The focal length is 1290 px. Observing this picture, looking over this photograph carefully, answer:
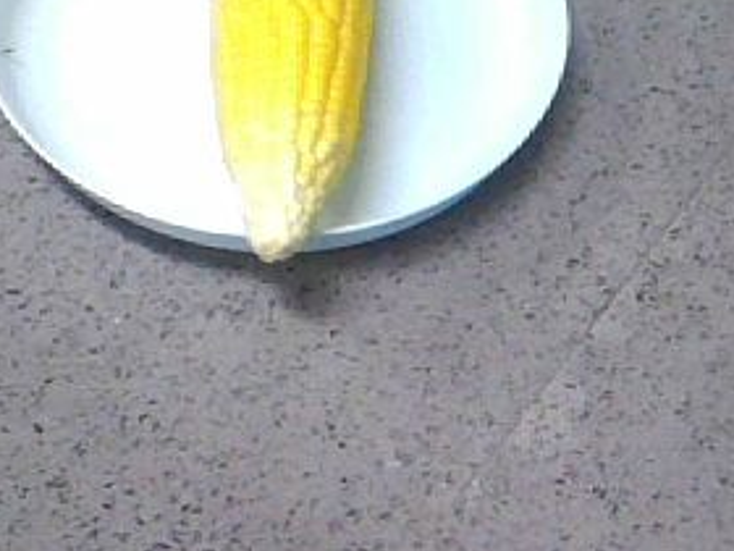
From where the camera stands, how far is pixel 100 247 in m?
0.377

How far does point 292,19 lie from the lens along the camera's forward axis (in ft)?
1.190

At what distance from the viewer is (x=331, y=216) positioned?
1.234 ft

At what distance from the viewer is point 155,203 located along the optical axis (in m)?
0.379

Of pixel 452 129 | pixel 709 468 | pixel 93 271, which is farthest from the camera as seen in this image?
pixel 452 129

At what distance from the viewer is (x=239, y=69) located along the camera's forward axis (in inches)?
14.05

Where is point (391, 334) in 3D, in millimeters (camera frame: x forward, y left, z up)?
(366, -7, -17)

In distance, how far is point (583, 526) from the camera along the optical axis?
1.101 ft

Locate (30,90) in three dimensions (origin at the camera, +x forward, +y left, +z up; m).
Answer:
(0.400, 0.103, 0.056)

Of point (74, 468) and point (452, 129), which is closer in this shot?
point (74, 468)

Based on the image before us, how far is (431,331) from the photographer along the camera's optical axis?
36.7 cm

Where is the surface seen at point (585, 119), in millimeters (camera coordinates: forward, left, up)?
(418, -70, 50)

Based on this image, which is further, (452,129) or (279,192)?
(452,129)

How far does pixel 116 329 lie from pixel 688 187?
180 millimetres

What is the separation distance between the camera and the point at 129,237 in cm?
37.9

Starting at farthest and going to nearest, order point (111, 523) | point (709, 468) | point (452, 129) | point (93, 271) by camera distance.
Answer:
point (452, 129)
point (93, 271)
point (709, 468)
point (111, 523)

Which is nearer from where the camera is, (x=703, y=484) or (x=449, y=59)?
(x=703, y=484)

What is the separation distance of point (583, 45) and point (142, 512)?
8.56 inches

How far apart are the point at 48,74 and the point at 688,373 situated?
21.4 centimetres

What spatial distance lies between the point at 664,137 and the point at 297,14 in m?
0.129

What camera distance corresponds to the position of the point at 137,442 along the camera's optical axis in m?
0.341

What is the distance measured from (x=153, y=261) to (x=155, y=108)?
0.055 metres

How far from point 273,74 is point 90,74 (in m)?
0.084
